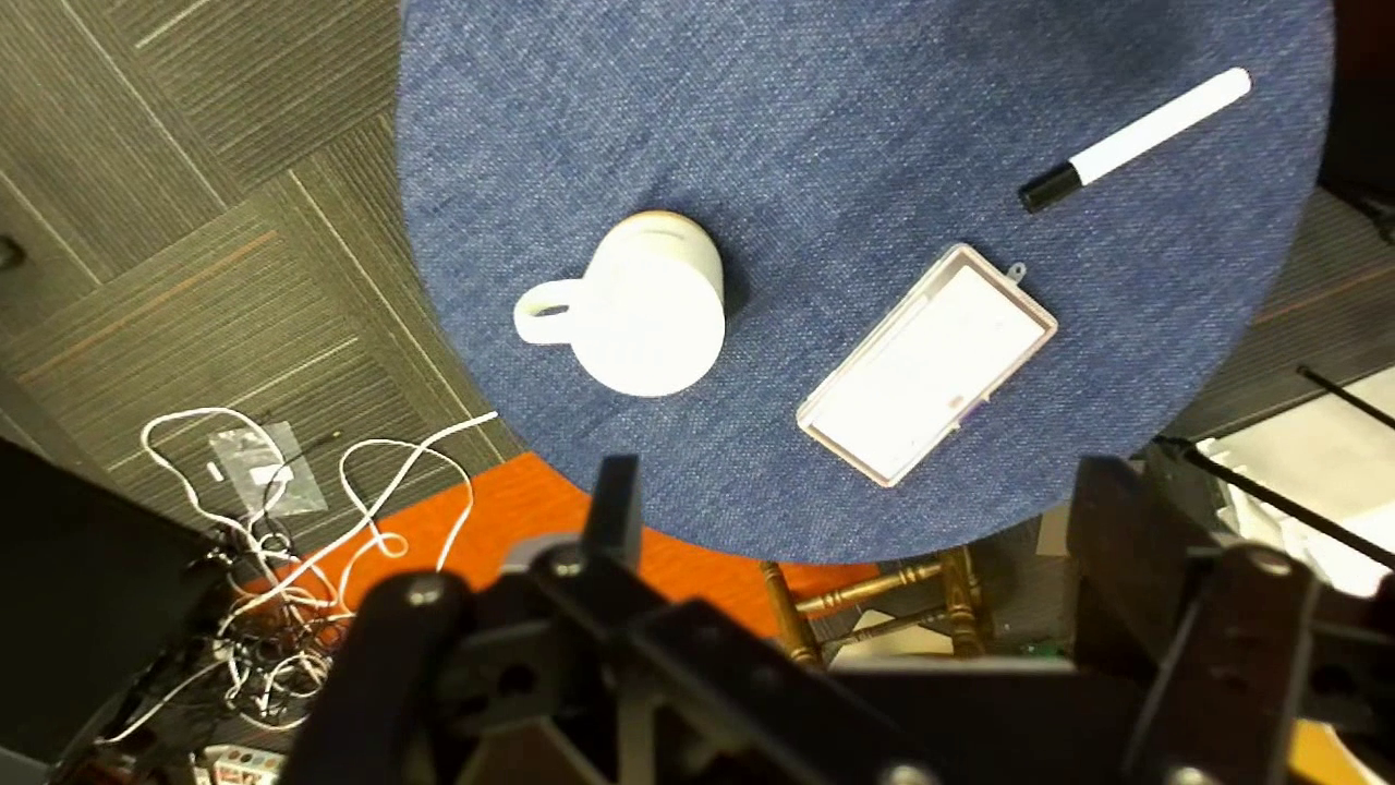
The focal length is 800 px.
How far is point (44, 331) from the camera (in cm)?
142.3
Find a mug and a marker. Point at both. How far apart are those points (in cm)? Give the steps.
Mug: at (637, 314), depth ≈ 44.7 cm
Marker: at (1223, 88), depth ≈ 47.8 cm
Gap in the image plane ≈ 37.3 cm
Depth gap = 47.8 − 44.7 = 3.1 cm
Straight-line distance = √(gap in the image plane² + depth gap²) = √(37.3² + 3.1²) = 37.4 cm
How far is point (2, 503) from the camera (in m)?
1.45
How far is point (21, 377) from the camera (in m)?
1.47
